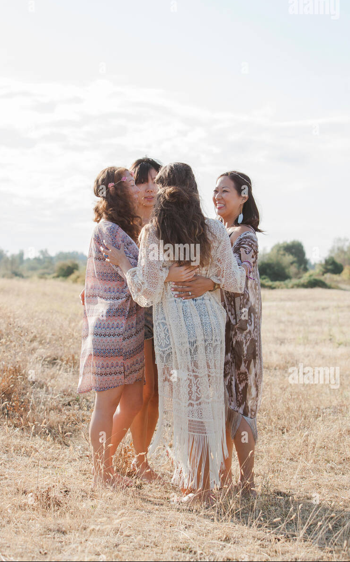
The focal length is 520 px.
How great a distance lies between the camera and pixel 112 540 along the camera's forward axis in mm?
3019

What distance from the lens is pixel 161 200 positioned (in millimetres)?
3351

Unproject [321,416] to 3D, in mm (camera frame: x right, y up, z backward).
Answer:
(1648, -1519, -5829)

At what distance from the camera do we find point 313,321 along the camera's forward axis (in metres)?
16.5

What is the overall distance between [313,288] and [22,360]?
108ft

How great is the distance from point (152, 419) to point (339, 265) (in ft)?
179

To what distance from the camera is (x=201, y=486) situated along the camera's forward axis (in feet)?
11.9

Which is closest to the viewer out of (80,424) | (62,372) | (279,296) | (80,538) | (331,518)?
(80,538)

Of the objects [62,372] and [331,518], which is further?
[62,372]

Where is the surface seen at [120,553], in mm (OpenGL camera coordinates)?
(-299, -1495, -2859)

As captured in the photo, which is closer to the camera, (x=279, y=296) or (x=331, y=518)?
(x=331, y=518)

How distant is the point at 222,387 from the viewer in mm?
3660

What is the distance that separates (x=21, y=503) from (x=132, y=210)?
2193 mm

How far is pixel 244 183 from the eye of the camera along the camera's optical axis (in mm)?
3852

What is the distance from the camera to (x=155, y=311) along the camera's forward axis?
12.0 ft

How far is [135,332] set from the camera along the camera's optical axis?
392cm

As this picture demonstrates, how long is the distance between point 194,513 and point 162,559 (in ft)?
2.23

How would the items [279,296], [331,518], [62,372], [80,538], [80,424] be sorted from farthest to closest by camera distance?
[279,296], [62,372], [80,424], [331,518], [80,538]

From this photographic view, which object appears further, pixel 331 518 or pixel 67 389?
pixel 67 389

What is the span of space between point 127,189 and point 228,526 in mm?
2397

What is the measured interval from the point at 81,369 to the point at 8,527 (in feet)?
3.84

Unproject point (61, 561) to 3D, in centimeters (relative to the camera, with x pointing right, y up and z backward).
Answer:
(-60, -149, -276)

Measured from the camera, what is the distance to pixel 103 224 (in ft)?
12.4
